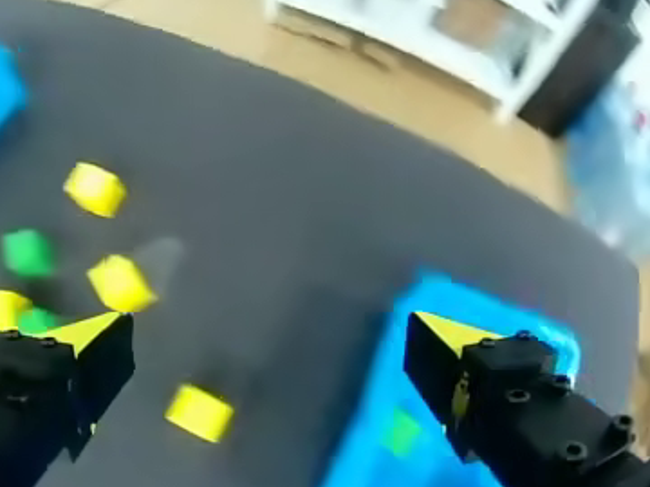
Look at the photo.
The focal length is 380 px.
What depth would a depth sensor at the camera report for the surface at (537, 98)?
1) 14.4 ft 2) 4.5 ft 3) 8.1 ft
2)
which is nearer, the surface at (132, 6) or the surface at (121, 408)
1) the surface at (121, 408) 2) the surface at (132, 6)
1)
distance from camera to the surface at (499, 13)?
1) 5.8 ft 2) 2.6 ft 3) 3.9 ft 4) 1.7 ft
3)
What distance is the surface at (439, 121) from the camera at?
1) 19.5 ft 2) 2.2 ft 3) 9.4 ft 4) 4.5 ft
4)
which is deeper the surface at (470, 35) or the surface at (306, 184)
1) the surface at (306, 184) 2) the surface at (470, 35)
2)
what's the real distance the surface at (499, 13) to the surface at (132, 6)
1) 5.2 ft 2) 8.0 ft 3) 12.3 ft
1)
